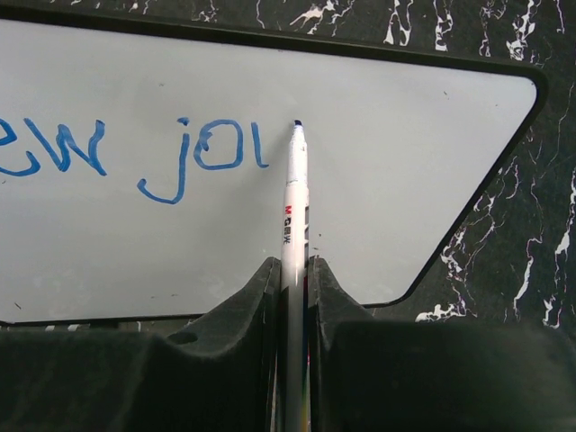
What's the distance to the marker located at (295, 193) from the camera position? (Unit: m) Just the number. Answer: 0.148
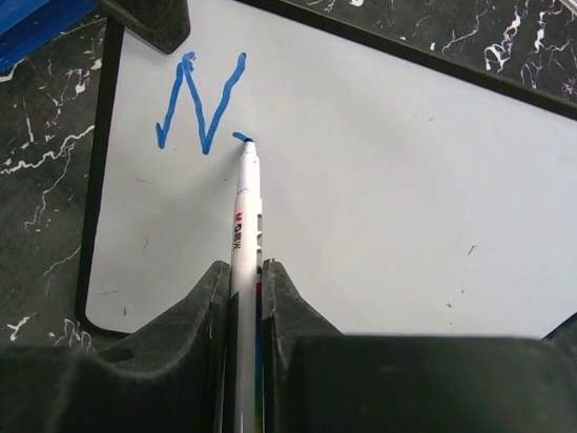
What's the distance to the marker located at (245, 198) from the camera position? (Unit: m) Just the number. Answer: 0.162
